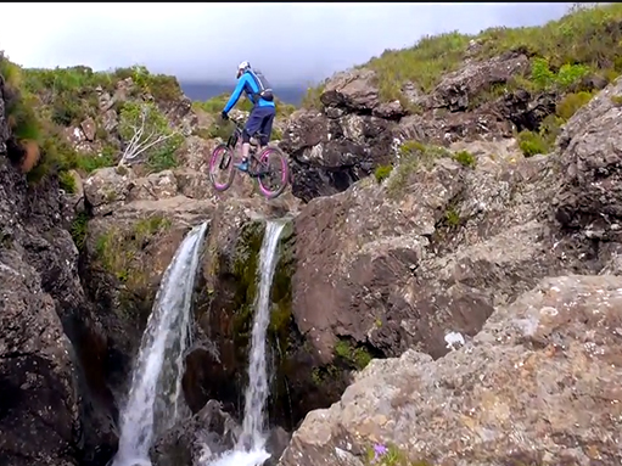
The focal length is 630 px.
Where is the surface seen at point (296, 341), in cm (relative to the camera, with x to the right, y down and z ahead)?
(-30, 220, 1280)

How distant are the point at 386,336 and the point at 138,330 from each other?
7.01 meters

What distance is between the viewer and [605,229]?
9.58 m

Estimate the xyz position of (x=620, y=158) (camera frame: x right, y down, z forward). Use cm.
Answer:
(448, -108, 931)

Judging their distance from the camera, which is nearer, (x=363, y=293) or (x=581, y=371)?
(x=581, y=371)

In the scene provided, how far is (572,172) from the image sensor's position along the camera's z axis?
32.6 feet

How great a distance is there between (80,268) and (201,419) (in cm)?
632

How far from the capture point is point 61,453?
11970mm

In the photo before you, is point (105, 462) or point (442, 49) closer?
point (105, 462)

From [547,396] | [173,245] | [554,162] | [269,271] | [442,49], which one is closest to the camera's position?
[547,396]

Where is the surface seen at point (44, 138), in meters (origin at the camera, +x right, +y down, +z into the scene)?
(-6.67, -2.38, 15.59)

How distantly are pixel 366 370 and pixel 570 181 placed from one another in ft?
16.8

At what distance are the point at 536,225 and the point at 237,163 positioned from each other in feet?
24.2

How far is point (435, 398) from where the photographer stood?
6.07 m

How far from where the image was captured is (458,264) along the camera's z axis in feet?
36.0

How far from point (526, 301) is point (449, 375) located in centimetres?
108

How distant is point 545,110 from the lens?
649 inches

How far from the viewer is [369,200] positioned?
509 inches

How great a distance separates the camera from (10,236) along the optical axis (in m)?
12.6

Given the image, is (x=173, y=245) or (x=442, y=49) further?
(x=442, y=49)

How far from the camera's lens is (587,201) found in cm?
971

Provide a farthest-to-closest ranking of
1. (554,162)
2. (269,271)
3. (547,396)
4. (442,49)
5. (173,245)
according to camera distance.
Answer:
(442,49) > (173,245) > (269,271) > (554,162) > (547,396)

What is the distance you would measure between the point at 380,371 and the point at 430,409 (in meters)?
0.95
